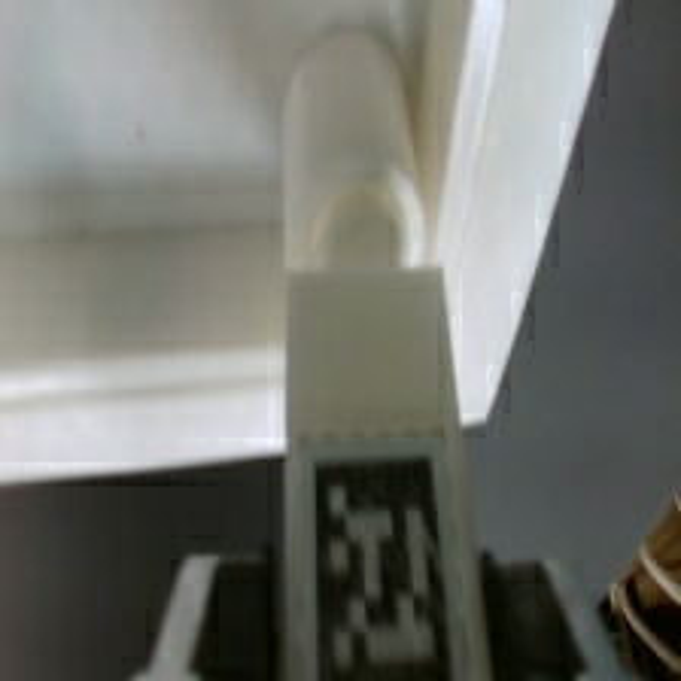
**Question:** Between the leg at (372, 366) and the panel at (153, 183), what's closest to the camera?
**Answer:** Closer: the leg

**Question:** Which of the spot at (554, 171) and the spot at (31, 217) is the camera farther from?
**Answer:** The spot at (31, 217) is the more distant one.

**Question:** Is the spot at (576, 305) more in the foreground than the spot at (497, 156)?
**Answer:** No

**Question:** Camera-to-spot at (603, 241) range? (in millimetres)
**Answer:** Depth: 163 mm.

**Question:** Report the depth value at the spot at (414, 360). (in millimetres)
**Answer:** About 77 mm.

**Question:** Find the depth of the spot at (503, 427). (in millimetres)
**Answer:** Close to 213 mm.

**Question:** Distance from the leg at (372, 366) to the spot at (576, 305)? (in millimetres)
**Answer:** They're about 130 mm apart.

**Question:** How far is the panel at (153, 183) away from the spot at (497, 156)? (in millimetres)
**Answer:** ~89 mm

